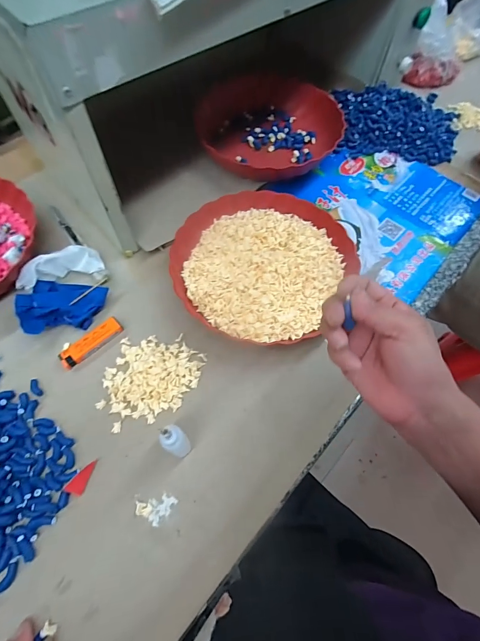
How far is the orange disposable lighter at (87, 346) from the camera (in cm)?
41.0
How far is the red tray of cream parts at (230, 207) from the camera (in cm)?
45.5
